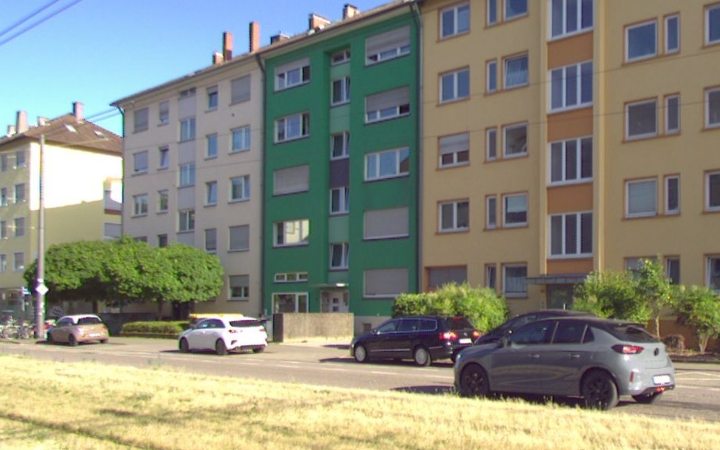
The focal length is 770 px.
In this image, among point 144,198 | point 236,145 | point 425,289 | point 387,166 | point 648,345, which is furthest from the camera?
point 144,198

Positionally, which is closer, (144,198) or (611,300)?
(611,300)

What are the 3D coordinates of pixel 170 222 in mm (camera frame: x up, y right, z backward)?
(37, -11822, -51760)

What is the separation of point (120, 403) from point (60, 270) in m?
39.5

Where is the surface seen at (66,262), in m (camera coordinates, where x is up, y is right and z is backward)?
(-2.21, -16.62, -47.36)

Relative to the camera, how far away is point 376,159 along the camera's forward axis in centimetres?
3833

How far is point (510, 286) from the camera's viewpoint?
31.8 m

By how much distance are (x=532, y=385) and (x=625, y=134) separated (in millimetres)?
18479

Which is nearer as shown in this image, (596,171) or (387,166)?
(596,171)

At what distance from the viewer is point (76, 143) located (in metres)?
70.3

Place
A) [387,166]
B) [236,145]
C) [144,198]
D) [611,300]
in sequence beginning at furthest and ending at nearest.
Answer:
[144,198]
[236,145]
[387,166]
[611,300]

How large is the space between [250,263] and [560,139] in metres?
21.3

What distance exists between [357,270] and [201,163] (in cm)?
1568

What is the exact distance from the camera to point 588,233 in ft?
95.1

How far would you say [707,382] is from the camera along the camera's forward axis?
416 inches

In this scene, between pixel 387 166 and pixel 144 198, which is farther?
pixel 144 198

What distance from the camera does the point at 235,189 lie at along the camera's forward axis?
47.3 m

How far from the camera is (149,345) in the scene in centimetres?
3936

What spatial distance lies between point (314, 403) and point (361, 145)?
29017mm

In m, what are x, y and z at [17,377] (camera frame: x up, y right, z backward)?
(-2.77, -6.24, -15.19)

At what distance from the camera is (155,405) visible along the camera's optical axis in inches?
423

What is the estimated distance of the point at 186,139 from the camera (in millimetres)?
52392

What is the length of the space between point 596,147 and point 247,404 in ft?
71.6
